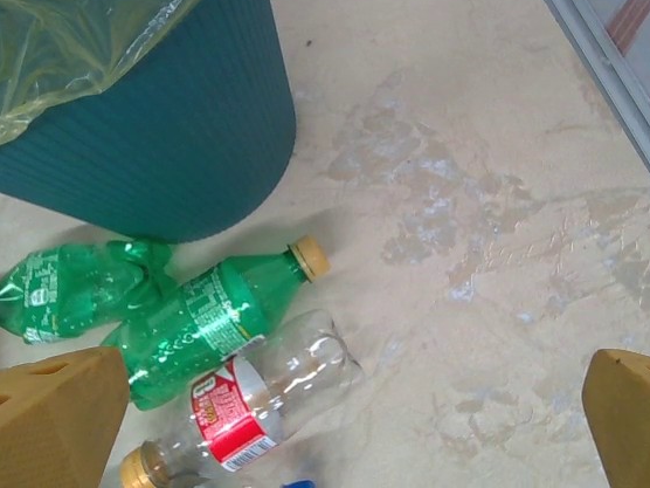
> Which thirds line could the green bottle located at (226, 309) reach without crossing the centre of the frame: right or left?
left
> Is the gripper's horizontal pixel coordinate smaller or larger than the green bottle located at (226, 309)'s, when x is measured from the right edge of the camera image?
smaller
